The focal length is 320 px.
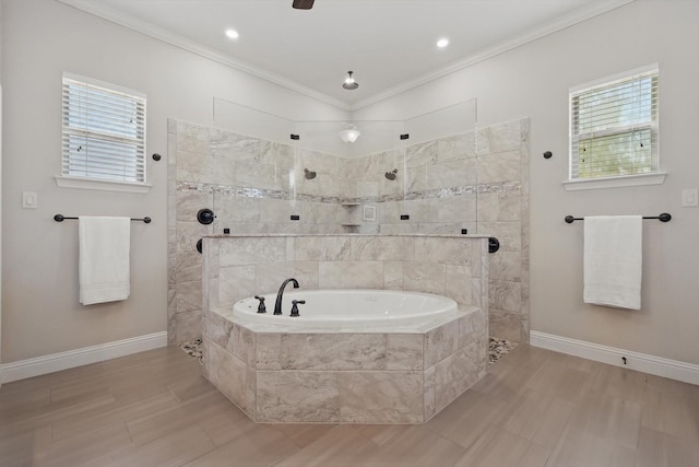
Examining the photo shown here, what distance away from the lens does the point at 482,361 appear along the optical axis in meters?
2.31

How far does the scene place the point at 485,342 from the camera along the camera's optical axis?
2350mm

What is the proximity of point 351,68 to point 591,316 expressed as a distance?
3.39 metres

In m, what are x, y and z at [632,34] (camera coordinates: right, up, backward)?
(2.18, 1.53, -2.44)

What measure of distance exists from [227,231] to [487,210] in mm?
2513

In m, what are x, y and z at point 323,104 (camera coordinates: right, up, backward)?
(-0.35, 1.75, -4.31)

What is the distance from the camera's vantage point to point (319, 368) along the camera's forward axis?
177 cm

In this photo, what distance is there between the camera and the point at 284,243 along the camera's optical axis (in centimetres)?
273

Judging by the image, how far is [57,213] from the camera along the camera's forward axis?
2.41 metres

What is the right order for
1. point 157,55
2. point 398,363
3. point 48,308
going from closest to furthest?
point 398,363 < point 48,308 < point 157,55

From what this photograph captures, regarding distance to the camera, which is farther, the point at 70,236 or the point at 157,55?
the point at 157,55

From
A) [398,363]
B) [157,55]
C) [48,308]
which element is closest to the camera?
[398,363]

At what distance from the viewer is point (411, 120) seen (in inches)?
129

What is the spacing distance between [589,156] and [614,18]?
1.08 metres

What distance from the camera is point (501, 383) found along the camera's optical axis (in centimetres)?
221

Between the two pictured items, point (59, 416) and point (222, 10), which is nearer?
point (59, 416)

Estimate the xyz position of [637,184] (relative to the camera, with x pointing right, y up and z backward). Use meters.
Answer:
(2.17, 0.37, -2.39)

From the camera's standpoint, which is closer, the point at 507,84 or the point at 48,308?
the point at 48,308

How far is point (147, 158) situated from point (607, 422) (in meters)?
3.84

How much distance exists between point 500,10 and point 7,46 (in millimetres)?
3743

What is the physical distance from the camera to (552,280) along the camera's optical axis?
112 inches

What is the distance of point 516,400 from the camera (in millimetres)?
1983

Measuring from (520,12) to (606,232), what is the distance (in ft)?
6.42
